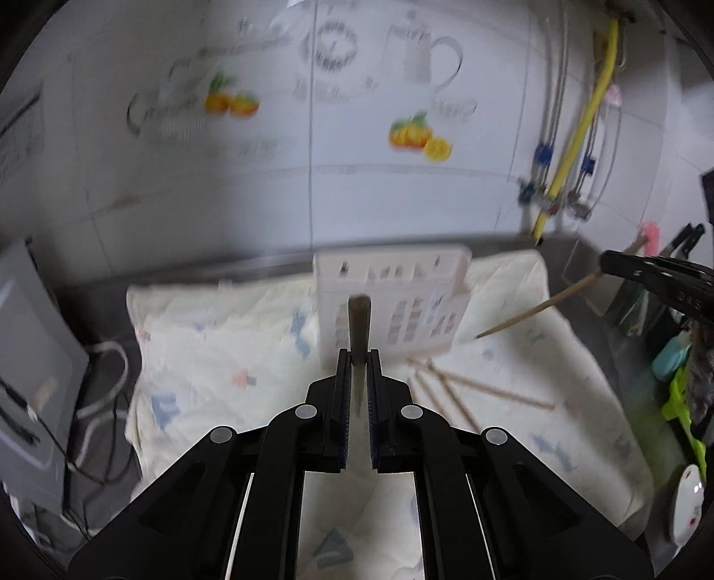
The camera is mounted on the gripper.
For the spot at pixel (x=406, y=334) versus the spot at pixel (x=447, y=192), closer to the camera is the spot at pixel (x=406, y=334).
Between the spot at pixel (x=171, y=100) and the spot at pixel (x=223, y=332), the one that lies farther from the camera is the spot at pixel (x=223, y=332).
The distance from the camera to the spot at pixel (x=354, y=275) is 334mm.
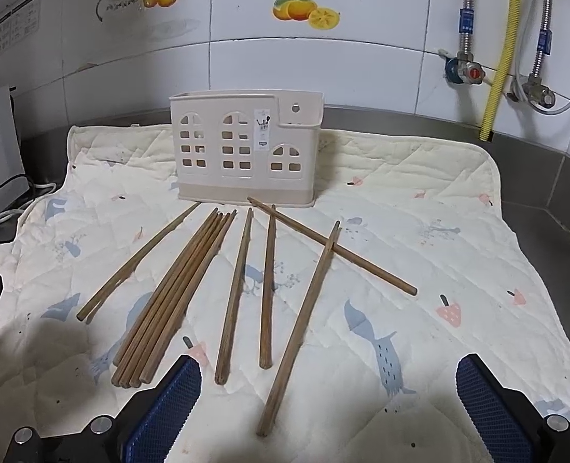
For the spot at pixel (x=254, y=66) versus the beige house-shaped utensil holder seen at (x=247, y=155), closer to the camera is the beige house-shaped utensil holder seen at (x=247, y=155).
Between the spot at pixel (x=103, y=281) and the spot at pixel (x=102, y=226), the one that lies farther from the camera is the spot at pixel (x=102, y=226).
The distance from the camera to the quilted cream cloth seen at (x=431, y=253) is 322mm.
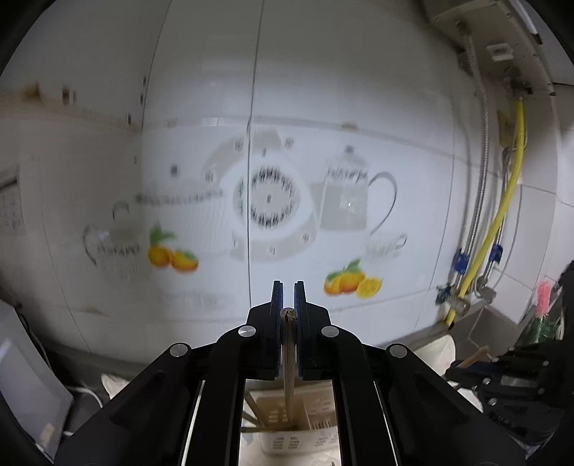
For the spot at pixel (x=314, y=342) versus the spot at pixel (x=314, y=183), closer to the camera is the spot at pixel (x=314, y=342).
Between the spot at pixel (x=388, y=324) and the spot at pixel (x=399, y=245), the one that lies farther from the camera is the spot at pixel (x=388, y=324).
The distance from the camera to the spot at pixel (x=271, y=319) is 91mm.
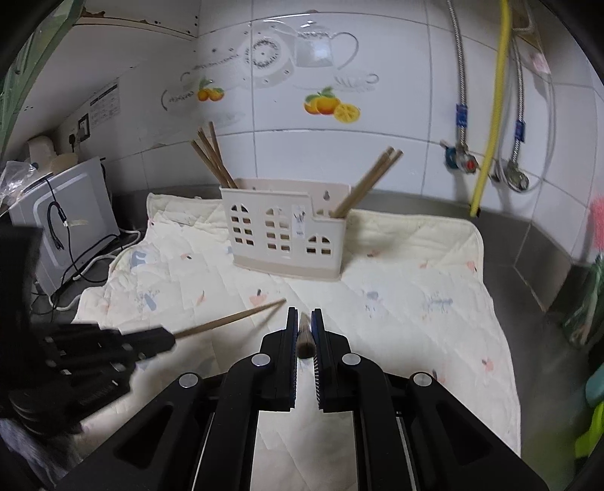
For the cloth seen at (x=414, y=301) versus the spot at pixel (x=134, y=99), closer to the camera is the cloth seen at (x=414, y=301).
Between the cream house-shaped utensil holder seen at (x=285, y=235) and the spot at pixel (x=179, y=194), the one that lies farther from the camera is the spot at pixel (x=179, y=194).
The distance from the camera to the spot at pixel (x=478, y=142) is 310mm.
